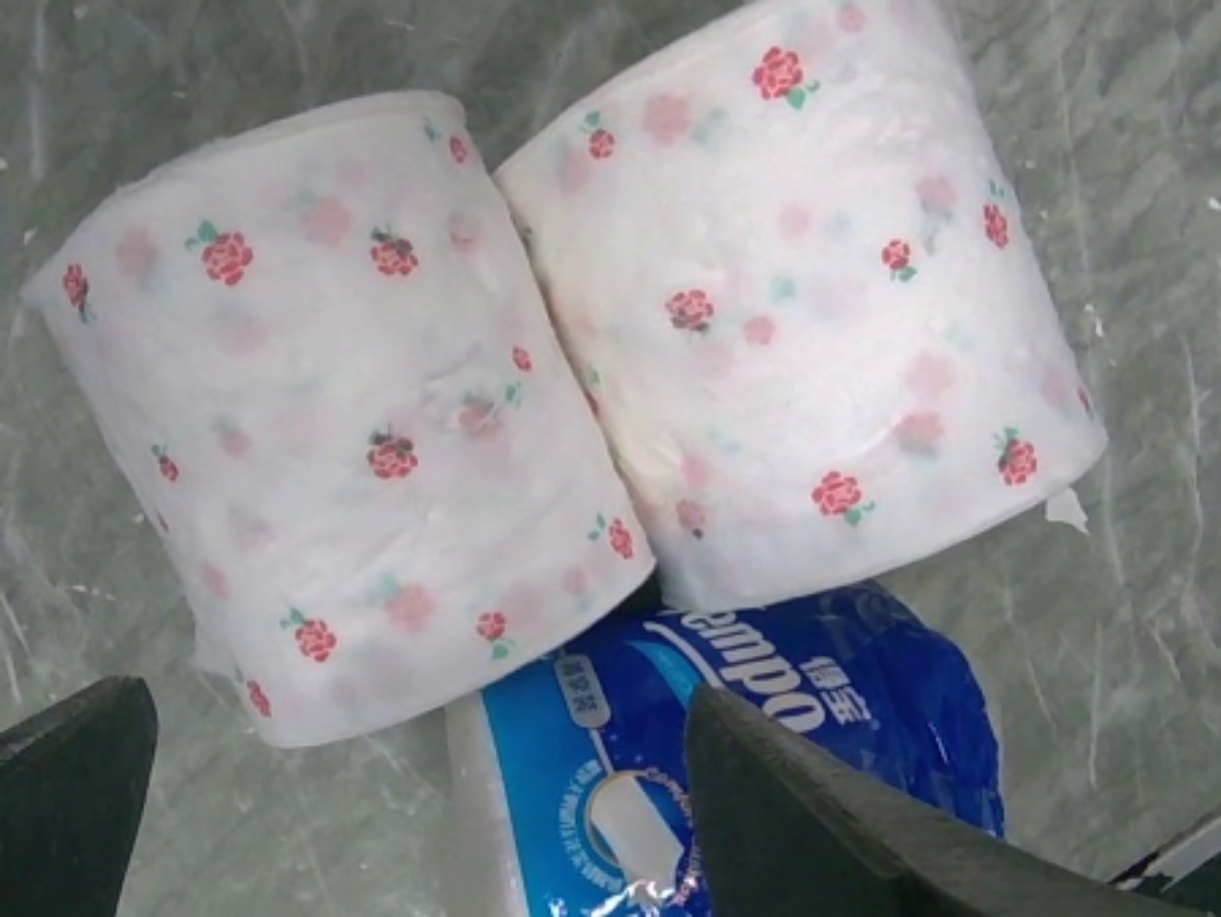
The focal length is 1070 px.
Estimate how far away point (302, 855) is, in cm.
32.4
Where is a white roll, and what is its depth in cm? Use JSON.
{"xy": [782, 256], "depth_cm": 20.9}
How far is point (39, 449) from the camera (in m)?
0.304
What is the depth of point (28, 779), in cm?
10.8
